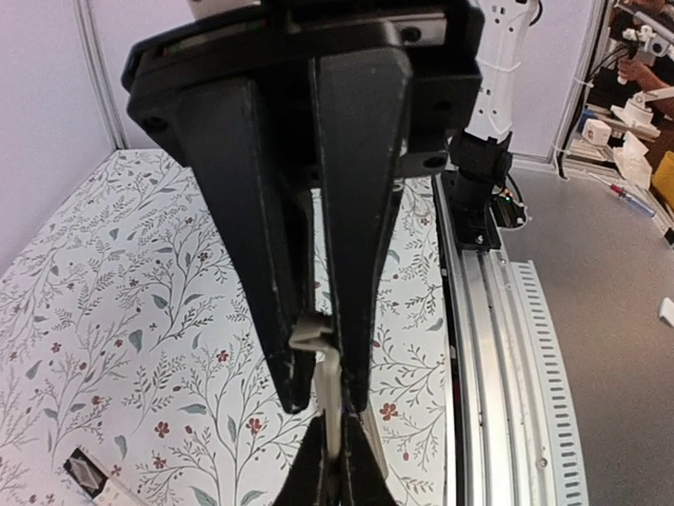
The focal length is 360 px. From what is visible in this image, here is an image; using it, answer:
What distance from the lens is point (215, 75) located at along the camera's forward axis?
0.235 ft

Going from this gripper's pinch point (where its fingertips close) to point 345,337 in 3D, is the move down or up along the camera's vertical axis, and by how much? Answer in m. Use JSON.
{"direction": "up", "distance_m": 0.033}

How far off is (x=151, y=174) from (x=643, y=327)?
2.902 feet

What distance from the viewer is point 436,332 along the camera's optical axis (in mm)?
391

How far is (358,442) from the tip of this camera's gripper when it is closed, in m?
0.019

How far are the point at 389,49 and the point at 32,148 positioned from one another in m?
0.738

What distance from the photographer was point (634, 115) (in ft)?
2.931

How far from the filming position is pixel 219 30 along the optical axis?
2.99 inches

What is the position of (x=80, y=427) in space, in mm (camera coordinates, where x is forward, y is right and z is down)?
(289, -274, 194)

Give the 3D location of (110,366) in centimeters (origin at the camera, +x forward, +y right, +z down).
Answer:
(34.7, -26.0, 13.7)

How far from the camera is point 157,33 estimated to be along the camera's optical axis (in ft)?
1.922

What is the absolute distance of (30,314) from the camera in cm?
38.8

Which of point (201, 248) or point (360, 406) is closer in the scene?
point (360, 406)

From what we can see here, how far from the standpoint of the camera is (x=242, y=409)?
0.324 m

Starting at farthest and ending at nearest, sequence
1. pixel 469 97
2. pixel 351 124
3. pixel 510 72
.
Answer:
pixel 510 72 → pixel 469 97 → pixel 351 124

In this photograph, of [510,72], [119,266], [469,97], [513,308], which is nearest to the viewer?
[469,97]

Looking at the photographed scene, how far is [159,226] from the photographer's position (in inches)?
20.63

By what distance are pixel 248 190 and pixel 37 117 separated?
0.733 meters

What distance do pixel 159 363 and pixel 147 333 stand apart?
4.7 cm

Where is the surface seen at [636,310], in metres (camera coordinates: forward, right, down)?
(0.394, 0.446, 0.092)

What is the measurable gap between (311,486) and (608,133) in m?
1.077

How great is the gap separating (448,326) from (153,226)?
458 millimetres

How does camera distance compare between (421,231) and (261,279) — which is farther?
(421,231)

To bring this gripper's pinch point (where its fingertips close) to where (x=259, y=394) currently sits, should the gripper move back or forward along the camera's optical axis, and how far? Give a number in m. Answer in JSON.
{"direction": "forward", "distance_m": 0.243}

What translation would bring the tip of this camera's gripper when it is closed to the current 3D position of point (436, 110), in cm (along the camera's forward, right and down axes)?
(0.4, 3.0, -9.2)

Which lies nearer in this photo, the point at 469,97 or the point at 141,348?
the point at 469,97

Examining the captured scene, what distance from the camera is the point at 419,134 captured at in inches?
4.39
